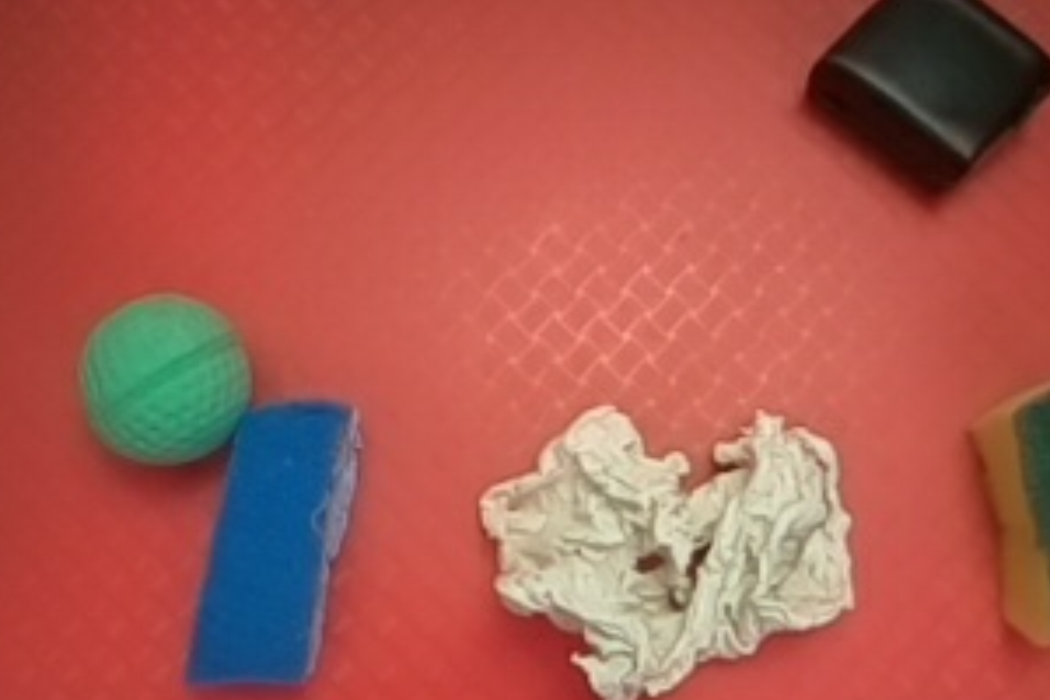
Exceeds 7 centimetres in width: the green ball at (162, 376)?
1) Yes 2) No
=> 2
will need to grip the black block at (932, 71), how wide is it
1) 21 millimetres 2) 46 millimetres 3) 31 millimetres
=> 2
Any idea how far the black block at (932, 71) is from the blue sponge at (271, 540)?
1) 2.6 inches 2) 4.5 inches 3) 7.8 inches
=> 3
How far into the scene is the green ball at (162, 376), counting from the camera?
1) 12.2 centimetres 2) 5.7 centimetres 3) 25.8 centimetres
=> 3
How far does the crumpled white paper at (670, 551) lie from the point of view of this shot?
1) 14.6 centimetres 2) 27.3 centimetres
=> 2
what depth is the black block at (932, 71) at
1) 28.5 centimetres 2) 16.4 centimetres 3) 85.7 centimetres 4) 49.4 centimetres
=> 1
